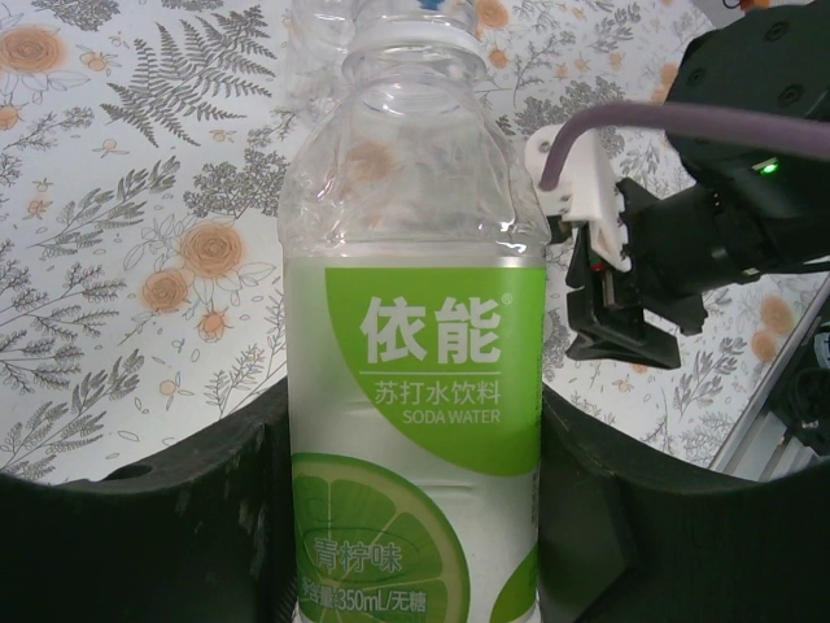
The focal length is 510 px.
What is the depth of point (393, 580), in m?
0.095
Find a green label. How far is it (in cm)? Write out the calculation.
Pixel: (438, 343)
Endpoints: (352, 371), (540, 371)
Size in pixels = 540 - 352 = 188 px
True size: about 3.7 cm
Distance from the camera = focal length * true size / size in pixels = 510 * 3.7 / 188 = 10.0 cm
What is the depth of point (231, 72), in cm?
39.7
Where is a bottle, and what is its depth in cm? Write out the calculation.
Pixel: (416, 234)
Endpoints: (287, 311), (544, 311)
Size in pixels = 544 - 287 = 257 px
True size: about 5.1 cm
Distance from the camera = focal length * true size / size in pixels = 510 * 5.1 / 257 = 10.1 cm
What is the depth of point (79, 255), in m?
0.328
